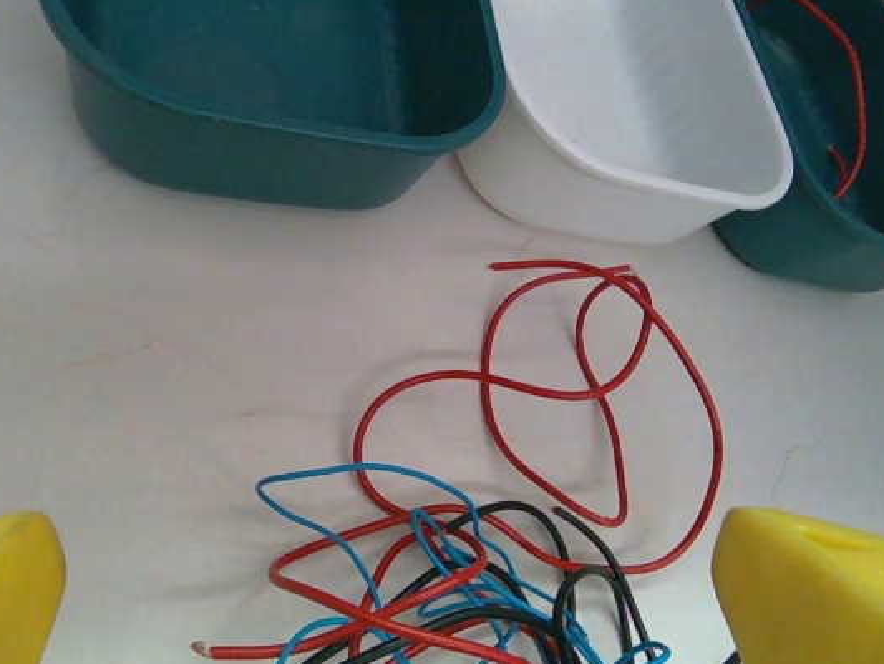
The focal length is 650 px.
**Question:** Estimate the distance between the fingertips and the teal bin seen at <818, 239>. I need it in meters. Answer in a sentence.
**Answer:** The gap is 0.327m.

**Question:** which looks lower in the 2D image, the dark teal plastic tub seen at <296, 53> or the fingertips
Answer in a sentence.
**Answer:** In the 2D image, the fingertips appear lower than the dark teal plastic tub seen at <296, 53>.

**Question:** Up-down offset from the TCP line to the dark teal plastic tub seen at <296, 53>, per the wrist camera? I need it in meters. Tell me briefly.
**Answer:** Just 0.044m up.

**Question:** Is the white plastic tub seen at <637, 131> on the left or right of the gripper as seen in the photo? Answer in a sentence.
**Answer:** For the white plastic tub seen at <637, 131>, it's right.

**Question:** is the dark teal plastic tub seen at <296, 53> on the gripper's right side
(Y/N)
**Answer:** N

